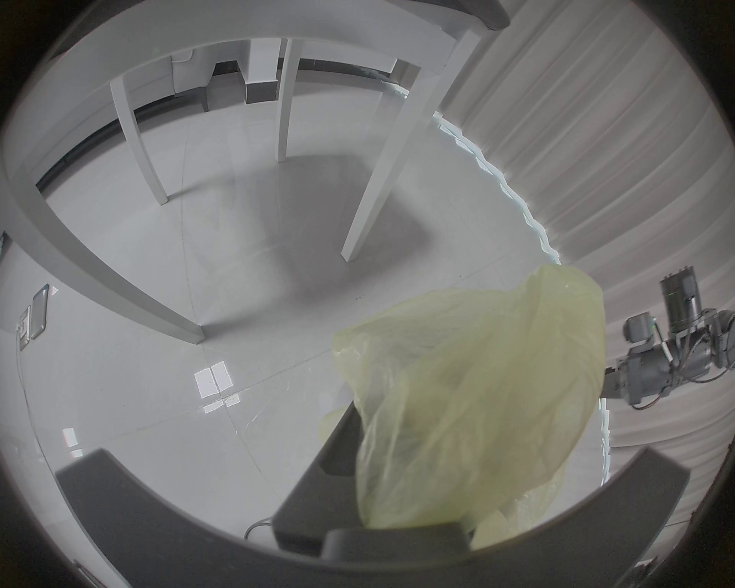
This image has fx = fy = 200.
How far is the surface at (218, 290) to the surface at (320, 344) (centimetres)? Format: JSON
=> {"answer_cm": 21.7}
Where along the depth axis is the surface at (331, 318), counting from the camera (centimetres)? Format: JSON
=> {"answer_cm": 36.6}
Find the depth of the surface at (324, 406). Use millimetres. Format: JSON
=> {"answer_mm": 306}
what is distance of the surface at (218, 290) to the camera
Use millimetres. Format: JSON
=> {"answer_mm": 313}
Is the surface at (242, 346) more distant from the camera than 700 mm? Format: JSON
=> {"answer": false}
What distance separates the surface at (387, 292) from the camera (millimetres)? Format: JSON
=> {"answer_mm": 425}
